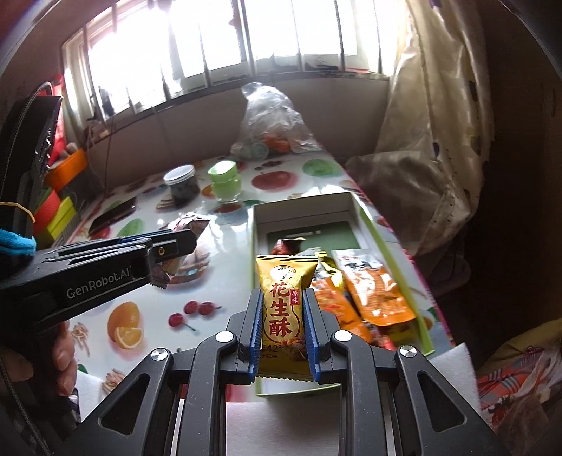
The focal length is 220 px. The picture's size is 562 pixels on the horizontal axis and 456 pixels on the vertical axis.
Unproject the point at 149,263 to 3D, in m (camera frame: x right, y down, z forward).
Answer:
(-0.065, 0.012, 0.094)

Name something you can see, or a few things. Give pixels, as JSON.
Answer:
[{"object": "open green-and-white snack box", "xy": [365, 210]}, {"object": "barred window", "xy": [210, 46]}]

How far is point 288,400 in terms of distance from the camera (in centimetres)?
14.5

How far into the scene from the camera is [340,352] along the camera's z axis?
2.80 inches

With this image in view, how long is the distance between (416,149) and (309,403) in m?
0.661

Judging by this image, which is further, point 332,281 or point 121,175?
point 121,175

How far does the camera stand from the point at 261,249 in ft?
0.931

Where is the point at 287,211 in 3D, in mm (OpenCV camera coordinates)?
(10, -39, 311)

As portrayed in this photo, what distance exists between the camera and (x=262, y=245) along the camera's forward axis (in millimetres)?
288

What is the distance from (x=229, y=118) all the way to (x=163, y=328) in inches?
22.96

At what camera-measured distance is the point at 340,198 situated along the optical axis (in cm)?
30.5

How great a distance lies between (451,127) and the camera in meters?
0.365

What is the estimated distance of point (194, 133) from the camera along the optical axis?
1.882ft

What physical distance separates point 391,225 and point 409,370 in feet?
1.910

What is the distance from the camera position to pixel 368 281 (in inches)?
7.83

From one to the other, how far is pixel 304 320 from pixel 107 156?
2.722 ft

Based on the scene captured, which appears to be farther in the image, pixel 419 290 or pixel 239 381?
pixel 419 290

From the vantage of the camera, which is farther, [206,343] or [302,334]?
[302,334]
